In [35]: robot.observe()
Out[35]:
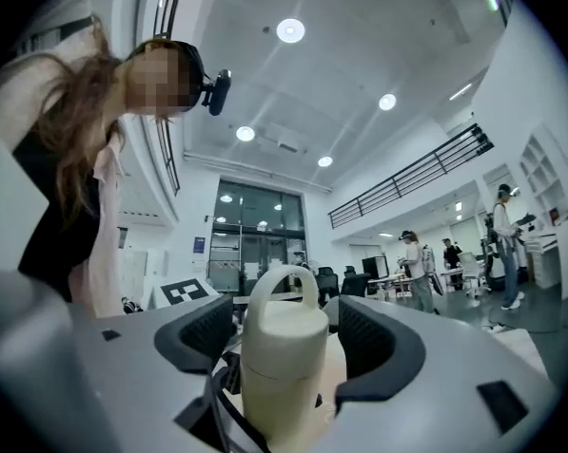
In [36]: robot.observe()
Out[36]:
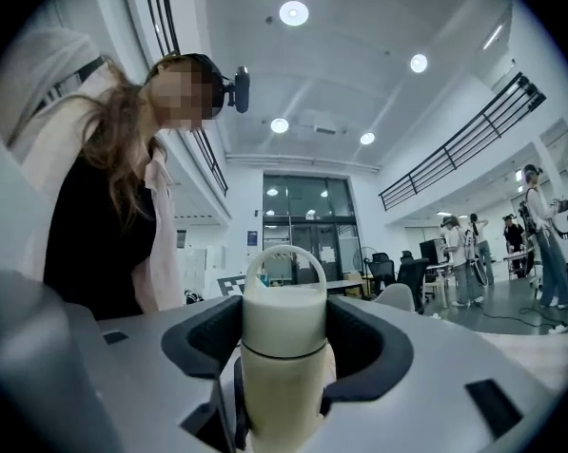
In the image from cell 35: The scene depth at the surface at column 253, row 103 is three hundred thirty-nine centimetres.
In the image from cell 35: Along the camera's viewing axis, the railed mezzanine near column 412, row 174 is three hundred thirty-seven centimetres out.
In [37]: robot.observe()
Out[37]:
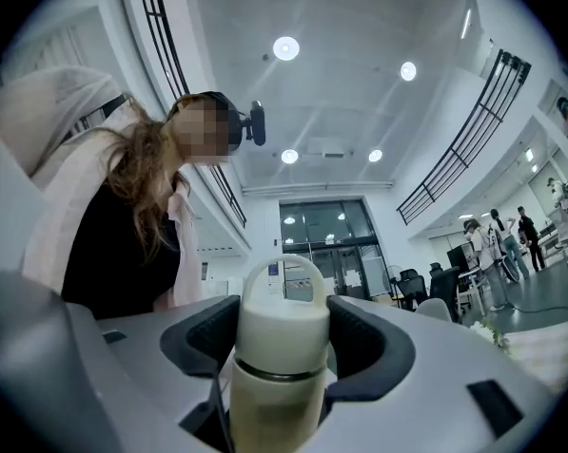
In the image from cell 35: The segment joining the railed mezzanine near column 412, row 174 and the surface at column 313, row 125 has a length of three hundred fifty-two centimetres.
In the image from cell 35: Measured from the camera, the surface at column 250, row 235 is four hundred ninety-five centimetres away.
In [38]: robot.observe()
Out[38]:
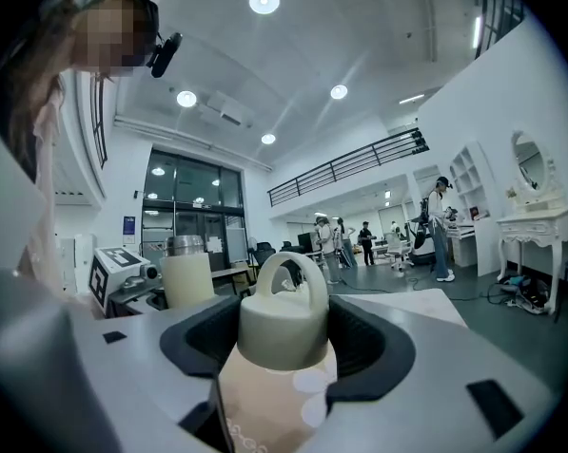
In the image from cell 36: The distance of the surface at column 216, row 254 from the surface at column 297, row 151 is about four hundred seventy-four centimetres.
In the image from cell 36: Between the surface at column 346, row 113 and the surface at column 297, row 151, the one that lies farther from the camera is the surface at column 297, row 151.
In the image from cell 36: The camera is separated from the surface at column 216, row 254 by three hundred ninety-one centimetres.
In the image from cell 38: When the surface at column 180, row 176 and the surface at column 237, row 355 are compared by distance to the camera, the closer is the surface at column 237, row 355.
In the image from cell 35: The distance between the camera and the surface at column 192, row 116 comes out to three hundred twenty-eight centimetres.
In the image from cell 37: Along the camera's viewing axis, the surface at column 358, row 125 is three hundred eighty centimetres out.
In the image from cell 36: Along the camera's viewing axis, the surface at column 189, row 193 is two hundred forty-six centimetres out.
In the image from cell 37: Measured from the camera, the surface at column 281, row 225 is five hundred thirty-four centimetres away.
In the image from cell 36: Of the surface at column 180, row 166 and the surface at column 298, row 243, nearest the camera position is the surface at column 180, row 166.
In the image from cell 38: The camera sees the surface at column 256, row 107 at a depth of three hundred eighty-eight centimetres.
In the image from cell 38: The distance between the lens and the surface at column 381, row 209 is six hundred fifty centimetres.
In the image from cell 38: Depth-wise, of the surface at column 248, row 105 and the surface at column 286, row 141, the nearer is the surface at column 248, row 105.
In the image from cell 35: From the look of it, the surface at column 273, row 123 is three hundred ninety-eight centimetres from the camera.
